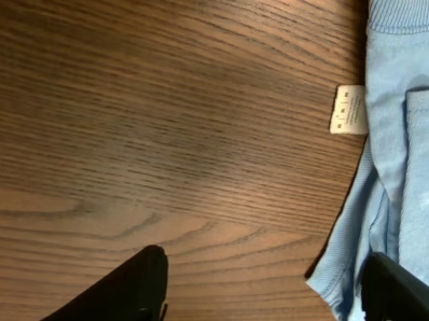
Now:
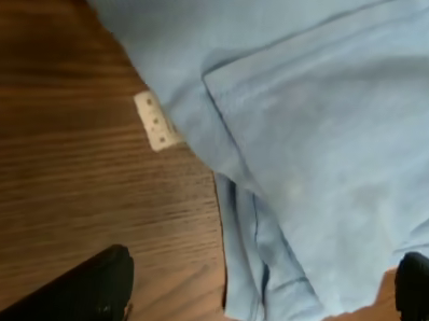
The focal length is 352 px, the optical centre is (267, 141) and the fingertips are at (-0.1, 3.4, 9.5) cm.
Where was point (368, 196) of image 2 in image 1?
out of view
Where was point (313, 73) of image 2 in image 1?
out of view
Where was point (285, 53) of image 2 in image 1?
out of view
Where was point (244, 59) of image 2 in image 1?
out of view
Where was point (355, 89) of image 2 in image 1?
out of view
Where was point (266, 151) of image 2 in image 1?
[427, 164]
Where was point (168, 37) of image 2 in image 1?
[400, 55]
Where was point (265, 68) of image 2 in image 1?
out of view
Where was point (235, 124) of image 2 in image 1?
[416, 136]
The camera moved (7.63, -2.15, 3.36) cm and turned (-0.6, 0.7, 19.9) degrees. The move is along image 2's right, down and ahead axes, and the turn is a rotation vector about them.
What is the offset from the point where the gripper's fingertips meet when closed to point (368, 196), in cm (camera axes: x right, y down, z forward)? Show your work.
In image 1: out of view, so can't triangulate
Depth by eye ~ 17.0 cm
Right of the camera = (x - centre x) * depth / focal length = (368 - 267) * 17.0 / 352 = 4.9 cm
Down from the camera = (y - centre y) * depth / focal length = (196 - 141) * 17.0 / 352 = 2.7 cm
From the fingertips = (right, down, depth) - fingertips = (4.9, 2.7, 17.0) - (-0.1, 3.4, 9.5) = (5.0, -0.7, 7.5) cm
Between the fingers? no
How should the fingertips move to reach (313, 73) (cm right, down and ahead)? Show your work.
In image 1: out of view, so can't triangulate
Depth by eye ~ 14.7 cm
Right of the camera = (x - centre x) * depth / focal length = (313 - 267) * 14.7 / 352 = 1.9 cm
Down from the camera = (y - centre y) * depth / focal length = (73 - 141) * 14.7 / 352 = -2.8 cm
From the fingertips = (right, down, depth) - fingertips = (1.9, -2.8, 14.7) - (-0.1, 3.4, 9.5) = (2.0, -6.2, 5.2) cm
Between the fingers? no
